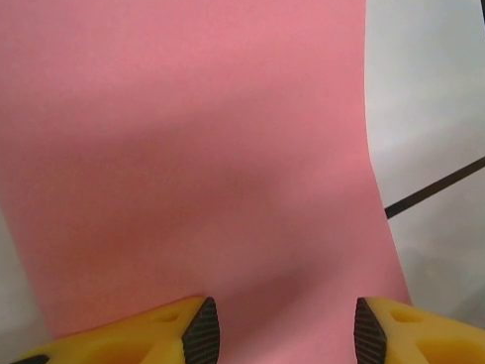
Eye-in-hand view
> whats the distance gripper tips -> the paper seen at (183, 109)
Approximately 5cm
